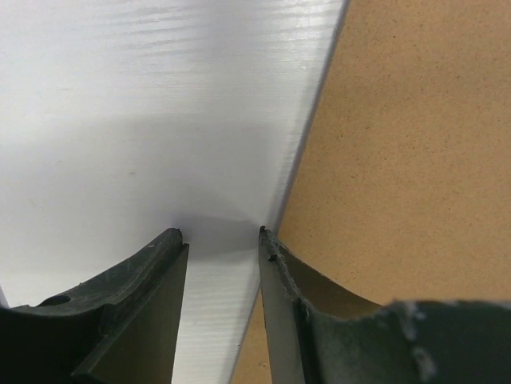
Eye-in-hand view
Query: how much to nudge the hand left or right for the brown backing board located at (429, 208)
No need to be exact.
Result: right: 0.09 meters
